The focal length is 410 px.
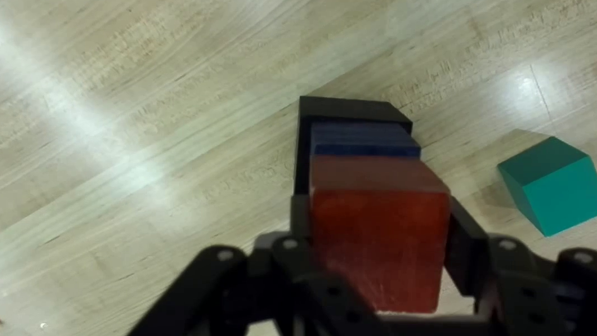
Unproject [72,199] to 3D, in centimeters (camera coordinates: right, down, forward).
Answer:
(-18.5, 2.6, 33.5)

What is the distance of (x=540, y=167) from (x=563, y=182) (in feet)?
0.061

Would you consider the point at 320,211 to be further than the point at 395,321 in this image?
Yes

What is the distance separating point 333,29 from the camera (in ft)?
0.943

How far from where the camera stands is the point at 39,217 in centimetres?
34.2

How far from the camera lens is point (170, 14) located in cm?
28.8

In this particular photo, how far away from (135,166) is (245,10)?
0.483 ft

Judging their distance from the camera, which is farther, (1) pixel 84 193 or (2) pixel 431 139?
(1) pixel 84 193

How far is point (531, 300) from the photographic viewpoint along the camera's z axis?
0.091 meters

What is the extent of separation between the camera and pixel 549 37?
285 mm

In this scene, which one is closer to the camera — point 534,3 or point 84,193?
point 534,3

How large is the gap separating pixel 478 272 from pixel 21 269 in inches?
15.02

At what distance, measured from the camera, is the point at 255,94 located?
303 millimetres

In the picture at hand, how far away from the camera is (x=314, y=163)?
175 mm

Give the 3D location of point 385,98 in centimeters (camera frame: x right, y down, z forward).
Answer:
(6.4, -5.1, 30.2)

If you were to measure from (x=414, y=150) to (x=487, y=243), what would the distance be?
0.070 metres

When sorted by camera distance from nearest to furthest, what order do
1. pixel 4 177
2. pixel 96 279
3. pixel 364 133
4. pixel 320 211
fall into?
pixel 320 211
pixel 364 133
pixel 4 177
pixel 96 279

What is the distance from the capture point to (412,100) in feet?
0.989

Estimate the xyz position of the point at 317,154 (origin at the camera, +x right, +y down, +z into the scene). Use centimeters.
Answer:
(0.9, -0.6, 18.9)

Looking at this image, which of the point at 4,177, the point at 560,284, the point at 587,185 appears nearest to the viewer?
the point at 560,284

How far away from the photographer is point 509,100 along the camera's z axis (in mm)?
299

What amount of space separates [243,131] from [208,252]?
20.4cm

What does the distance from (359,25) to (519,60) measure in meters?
0.116
